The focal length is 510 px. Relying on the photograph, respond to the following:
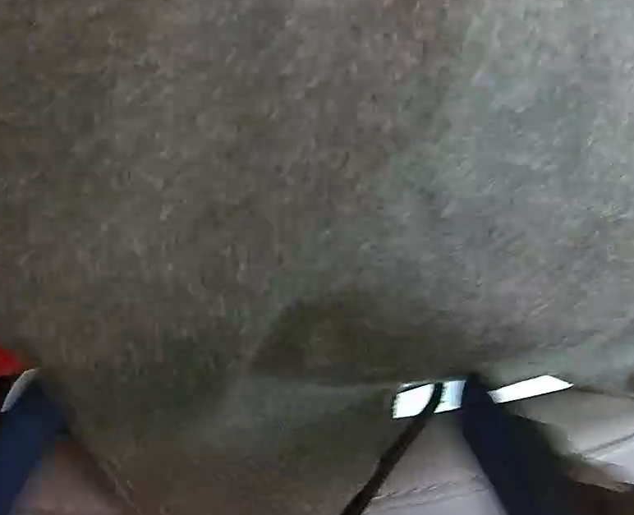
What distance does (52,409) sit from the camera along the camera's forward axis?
8.9cm

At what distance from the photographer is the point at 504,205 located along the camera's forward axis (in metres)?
0.081

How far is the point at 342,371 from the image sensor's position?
105 mm

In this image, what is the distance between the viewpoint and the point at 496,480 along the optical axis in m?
0.097

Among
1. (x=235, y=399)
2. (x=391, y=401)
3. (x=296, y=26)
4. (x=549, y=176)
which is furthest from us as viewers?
(x=391, y=401)

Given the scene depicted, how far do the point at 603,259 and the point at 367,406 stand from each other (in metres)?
0.065

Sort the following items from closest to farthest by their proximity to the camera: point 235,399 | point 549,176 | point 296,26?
point 296,26 → point 549,176 → point 235,399

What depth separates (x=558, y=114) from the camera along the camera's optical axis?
2.82 inches

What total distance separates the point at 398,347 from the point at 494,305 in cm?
2.1

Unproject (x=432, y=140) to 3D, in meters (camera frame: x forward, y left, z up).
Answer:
(0.070, -0.017, 0.016)

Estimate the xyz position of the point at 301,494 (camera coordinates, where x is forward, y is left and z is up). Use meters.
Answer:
(0.117, 0.002, -0.059)

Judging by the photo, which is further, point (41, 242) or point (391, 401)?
point (391, 401)

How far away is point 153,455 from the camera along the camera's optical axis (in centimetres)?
10.2

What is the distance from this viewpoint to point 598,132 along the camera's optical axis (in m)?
0.075

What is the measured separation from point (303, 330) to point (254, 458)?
0.129 ft

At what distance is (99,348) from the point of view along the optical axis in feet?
0.268

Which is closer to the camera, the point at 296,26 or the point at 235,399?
the point at 296,26

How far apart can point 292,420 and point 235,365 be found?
2.7 centimetres

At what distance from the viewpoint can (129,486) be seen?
10.3cm

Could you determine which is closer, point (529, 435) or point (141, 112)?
point (141, 112)

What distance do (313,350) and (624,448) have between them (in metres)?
0.143

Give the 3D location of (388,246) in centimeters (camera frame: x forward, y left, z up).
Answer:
(8.2, -1.2, 0.2)

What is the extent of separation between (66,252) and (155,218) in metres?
0.015
